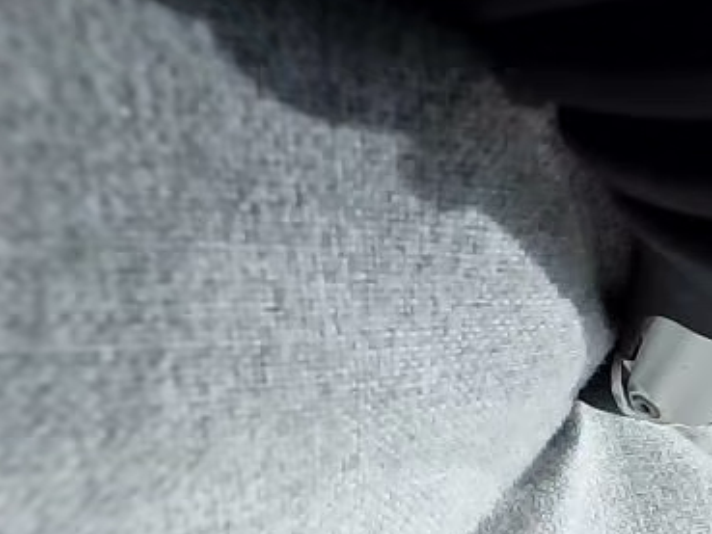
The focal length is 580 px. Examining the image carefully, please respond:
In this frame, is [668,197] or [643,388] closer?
[668,197]

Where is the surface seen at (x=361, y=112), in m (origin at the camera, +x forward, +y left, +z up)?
(0.073, -0.001, 0.019)

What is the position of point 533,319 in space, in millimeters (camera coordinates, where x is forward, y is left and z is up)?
(75, -24, -7)

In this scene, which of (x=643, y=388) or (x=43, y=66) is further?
(x=643, y=388)

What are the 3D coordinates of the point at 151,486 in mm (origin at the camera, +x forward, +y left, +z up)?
(65, 21, -23)

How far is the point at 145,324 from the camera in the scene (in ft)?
0.222

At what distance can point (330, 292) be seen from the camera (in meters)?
0.073

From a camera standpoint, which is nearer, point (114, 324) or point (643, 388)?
point (114, 324)

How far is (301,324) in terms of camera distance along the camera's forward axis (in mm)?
73

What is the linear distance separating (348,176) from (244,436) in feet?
0.108

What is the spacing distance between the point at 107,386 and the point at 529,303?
0.163 ft

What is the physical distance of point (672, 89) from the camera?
0.187ft

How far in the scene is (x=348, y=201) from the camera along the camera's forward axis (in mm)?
73

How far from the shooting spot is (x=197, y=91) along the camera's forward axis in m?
0.067

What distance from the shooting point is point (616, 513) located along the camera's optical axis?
9.5 centimetres

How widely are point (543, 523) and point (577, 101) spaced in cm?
6.3

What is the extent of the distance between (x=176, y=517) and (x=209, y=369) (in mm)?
16

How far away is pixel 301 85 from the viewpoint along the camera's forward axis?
70mm

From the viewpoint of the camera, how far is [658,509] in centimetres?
9.7

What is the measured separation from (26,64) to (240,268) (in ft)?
0.089

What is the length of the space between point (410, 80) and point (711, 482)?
0.093 metres
